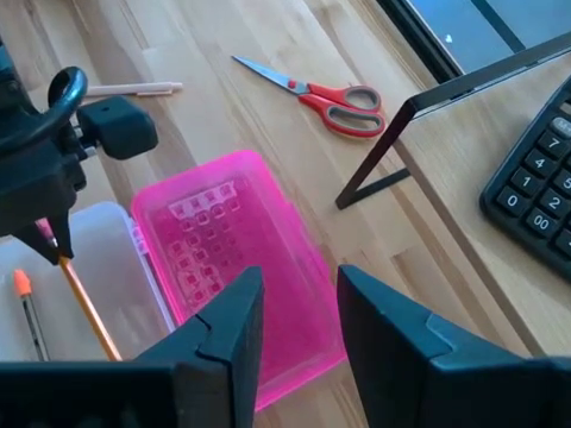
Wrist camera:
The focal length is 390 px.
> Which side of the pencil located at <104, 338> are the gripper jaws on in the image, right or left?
Right
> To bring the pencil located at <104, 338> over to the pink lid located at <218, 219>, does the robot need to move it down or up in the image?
Up
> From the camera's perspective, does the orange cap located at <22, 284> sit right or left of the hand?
Left
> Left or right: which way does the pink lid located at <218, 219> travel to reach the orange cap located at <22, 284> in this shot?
Left
